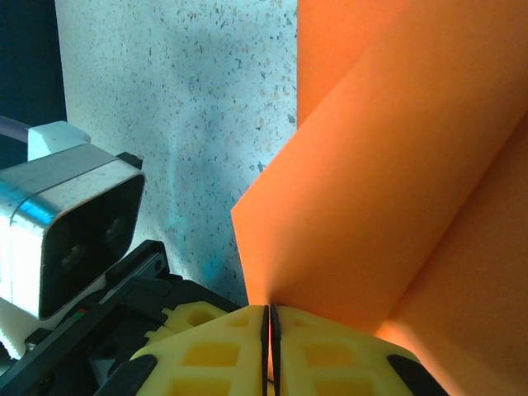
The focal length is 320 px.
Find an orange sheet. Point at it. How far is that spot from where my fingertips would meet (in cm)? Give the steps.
Where the fingertips would meet: at (270, 321), depth ≈ 9.3 cm
Orange sheet: at (345, 214), depth ≈ 7.2 cm
Forward = object depth − fingertip depth = 7.2 − 9.3 = -2.1 cm
Right of the fingertips ≈ 1.6 cm
Down from the fingertips ≈ -3.2 cm
Total distance = √(forward² + right² + down²) = √((-2.1)² + 1.6² + (-3.2)²) = 4.1 cm
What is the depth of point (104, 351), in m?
0.12
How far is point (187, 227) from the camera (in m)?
0.20
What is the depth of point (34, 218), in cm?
7.8
